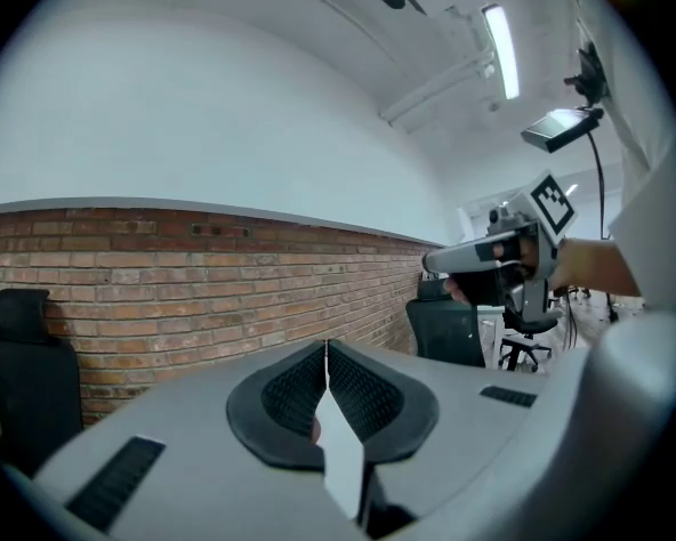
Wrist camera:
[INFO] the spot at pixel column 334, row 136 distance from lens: 35.7 inches
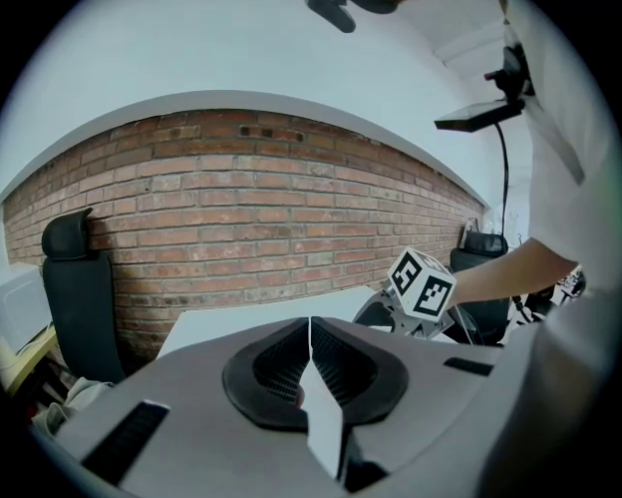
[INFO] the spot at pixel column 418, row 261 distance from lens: 7.0 inches
